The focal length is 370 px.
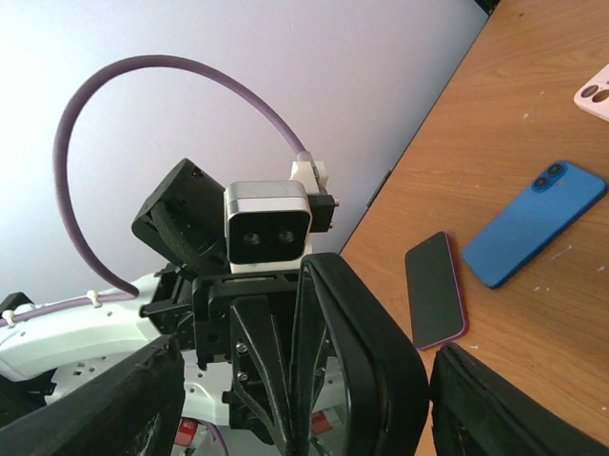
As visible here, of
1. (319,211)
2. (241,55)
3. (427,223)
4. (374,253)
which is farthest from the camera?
(241,55)

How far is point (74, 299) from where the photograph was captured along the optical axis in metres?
0.348

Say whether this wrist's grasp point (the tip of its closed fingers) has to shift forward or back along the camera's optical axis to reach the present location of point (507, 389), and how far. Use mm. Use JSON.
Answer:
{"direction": "back", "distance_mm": 27}

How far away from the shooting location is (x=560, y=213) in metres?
0.360

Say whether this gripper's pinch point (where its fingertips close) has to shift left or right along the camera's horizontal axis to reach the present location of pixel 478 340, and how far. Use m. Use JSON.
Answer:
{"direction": "right", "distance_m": 0.175}

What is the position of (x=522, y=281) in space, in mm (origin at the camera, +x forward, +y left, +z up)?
(366, -217, -55)

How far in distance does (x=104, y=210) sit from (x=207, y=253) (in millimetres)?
463

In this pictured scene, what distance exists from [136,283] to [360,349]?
309 millimetres

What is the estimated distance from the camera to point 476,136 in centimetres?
53.7

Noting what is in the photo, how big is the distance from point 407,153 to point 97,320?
0.551 m

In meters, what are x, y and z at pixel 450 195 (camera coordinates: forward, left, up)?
(0.520, -0.205, 0.044)

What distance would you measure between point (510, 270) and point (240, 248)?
303mm

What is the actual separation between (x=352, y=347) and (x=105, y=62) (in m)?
0.662

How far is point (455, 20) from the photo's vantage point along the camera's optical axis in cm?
73.5

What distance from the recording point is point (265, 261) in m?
0.209

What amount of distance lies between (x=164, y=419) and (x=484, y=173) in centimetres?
49.5

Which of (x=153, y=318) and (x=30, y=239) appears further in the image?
(x=30, y=239)

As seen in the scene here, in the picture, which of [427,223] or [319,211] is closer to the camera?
[319,211]

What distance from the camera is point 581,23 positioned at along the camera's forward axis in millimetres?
474

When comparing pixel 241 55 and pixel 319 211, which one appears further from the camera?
pixel 241 55

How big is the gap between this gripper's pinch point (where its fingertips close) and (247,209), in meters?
0.094

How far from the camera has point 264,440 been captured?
0.425 metres

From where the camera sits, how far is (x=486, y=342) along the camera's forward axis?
36.6 cm

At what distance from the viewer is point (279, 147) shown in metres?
0.703

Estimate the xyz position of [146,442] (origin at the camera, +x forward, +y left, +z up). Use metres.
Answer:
(0.079, 0.034, -0.046)

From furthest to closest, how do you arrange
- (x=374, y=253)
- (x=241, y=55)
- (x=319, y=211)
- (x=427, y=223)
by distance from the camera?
(x=241, y=55)
(x=374, y=253)
(x=427, y=223)
(x=319, y=211)

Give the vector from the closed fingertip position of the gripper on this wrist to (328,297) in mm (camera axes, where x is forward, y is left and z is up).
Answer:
(17, -6, 11)
